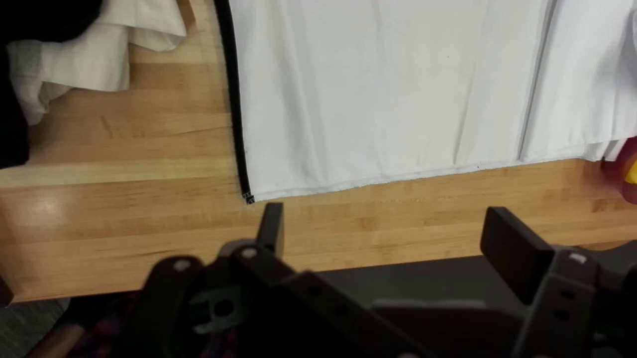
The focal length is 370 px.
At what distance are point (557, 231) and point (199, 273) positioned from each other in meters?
0.649

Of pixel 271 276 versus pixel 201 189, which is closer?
pixel 271 276

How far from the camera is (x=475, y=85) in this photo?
425mm

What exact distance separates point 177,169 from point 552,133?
474 mm

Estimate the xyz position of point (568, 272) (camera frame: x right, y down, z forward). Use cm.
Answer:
(7.3, 2.7, 10.7)

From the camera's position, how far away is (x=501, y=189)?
1.714 feet

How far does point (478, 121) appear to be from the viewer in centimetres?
45.1

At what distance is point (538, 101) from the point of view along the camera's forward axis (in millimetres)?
449

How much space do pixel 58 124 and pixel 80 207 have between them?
0.103 metres

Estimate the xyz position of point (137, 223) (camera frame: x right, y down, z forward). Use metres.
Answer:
(-0.221, 0.054, 0.445)

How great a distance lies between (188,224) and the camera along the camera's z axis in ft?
1.505

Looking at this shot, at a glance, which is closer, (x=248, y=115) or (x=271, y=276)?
(x=271, y=276)

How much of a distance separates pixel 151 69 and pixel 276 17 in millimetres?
132

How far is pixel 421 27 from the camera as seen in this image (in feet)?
1.245

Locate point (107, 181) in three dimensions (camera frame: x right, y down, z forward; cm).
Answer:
(-23.7, 0.2, 40.9)

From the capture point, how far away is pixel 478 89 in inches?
16.87

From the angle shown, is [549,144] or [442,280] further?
[442,280]

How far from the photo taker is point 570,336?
76 millimetres

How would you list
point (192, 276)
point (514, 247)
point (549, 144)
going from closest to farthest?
point (192, 276) → point (514, 247) → point (549, 144)

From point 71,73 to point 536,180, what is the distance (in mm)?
574

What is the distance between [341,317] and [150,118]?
363 mm

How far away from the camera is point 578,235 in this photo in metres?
0.607

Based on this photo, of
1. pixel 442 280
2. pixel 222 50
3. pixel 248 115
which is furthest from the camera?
pixel 442 280
